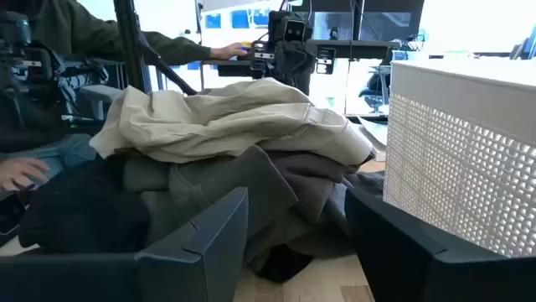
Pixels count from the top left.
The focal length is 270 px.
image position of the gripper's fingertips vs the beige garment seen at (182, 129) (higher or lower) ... lower
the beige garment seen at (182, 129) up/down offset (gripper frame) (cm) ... down 3.3
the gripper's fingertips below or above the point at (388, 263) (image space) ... above
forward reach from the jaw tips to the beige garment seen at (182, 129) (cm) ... 21.8
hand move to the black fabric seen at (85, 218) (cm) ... left 19.0, down 9.5, forward 12.4
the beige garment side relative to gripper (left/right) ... left
